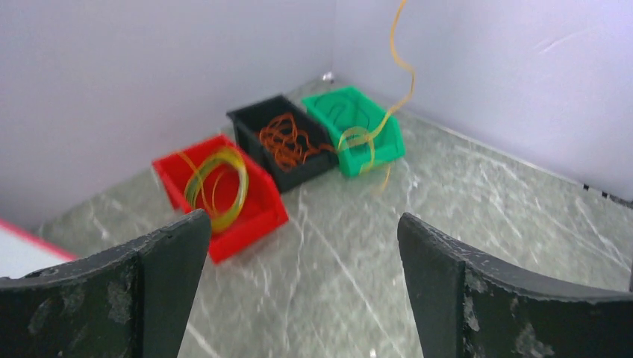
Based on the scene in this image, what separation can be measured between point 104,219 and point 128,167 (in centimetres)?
10.4

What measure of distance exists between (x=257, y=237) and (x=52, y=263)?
225 mm

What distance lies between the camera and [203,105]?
0.62m

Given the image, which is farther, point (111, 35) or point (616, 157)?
point (616, 157)

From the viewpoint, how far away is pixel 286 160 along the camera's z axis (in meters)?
0.58

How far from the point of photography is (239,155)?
48.7cm

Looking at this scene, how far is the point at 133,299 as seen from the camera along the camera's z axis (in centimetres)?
8.7

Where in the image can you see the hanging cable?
(413, 77)

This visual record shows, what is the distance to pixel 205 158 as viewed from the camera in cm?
51.4

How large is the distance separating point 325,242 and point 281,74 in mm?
440

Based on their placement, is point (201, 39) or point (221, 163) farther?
point (201, 39)

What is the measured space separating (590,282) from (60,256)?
66.0 cm

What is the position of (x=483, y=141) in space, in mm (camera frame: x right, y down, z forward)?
(373, -89, 714)

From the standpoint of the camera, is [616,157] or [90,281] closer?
[90,281]

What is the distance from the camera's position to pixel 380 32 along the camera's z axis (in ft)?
2.42

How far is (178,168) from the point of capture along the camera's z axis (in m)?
0.49

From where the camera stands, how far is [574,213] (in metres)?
0.53

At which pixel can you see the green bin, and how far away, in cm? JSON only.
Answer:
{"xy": [381, 145], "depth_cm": 61.7}

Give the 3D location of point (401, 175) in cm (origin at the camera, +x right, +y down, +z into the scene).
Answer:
(15.5, -1.0, 58.4)
